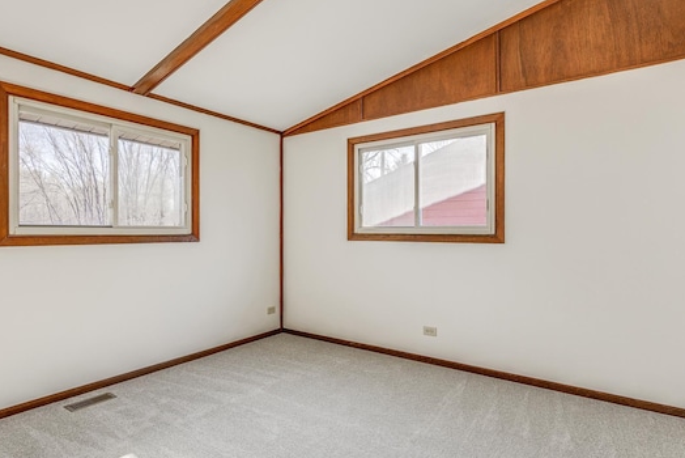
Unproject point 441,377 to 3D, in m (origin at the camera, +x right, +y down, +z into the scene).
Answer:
(0.82, 1.24, 3.46)

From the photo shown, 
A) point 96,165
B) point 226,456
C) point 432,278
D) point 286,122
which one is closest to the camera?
point 226,456

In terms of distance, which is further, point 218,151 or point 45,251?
point 218,151

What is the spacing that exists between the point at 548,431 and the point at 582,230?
1.44m

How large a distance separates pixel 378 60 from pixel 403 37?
366mm

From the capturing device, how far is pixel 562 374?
318cm

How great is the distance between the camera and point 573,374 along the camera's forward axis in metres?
3.14

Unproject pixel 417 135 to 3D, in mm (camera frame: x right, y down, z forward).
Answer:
(707, -885, 3933)

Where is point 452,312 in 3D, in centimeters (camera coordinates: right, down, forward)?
(99, 74, 371)

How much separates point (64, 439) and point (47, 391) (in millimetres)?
706

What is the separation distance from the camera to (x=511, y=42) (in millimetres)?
3394

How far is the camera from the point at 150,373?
11.4 feet

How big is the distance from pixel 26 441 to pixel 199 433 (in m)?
0.99

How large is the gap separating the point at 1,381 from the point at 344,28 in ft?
11.3

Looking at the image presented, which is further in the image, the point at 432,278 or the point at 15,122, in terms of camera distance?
the point at 432,278

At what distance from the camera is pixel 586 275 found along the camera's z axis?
122 inches

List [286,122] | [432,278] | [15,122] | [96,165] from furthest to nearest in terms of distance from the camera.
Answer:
1. [286,122]
2. [432,278]
3. [96,165]
4. [15,122]

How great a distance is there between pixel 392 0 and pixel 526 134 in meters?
1.46

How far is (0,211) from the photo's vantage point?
2.63 meters

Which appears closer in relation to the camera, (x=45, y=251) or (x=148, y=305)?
(x=45, y=251)

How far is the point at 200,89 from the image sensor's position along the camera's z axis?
3.61 metres

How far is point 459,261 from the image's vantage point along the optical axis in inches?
145

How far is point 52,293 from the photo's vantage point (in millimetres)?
2903
